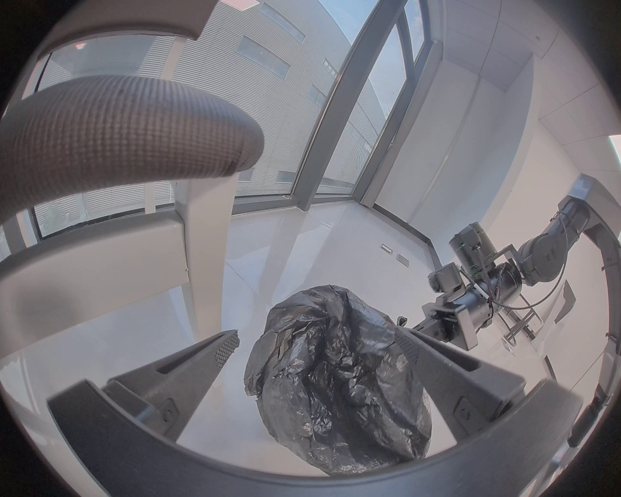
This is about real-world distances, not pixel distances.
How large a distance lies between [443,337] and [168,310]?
582mm

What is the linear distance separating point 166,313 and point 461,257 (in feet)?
2.06

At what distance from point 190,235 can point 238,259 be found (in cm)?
57.4

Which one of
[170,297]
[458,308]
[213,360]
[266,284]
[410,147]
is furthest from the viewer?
[410,147]

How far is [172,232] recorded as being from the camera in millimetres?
67

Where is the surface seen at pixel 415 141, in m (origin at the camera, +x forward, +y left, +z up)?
(1.758, -1.384, 1.418)

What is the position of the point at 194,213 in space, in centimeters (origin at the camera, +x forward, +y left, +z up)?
(7.0, 5.6, 1.7)

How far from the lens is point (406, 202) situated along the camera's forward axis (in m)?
2.08

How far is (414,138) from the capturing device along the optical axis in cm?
175.0

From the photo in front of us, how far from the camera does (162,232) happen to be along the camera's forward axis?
0.06 meters

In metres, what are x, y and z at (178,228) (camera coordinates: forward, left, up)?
(0.068, 0.064, 0.010)

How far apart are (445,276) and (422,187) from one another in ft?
7.78

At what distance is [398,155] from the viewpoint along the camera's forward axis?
1.92 metres

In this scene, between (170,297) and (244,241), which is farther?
(244,241)

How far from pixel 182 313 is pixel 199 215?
0.45 meters

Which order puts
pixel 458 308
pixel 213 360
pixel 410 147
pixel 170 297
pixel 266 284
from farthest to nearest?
pixel 410 147 > pixel 266 284 > pixel 170 297 > pixel 458 308 > pixel 213 360

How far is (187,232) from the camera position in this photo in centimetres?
7.3

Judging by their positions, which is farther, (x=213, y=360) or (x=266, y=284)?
(x=266, y=284)

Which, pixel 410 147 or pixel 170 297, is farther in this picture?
pixel 410 147

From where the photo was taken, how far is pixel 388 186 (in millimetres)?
2127

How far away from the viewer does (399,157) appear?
1.93 m

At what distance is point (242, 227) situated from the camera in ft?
2.54

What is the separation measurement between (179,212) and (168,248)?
0.02 metres
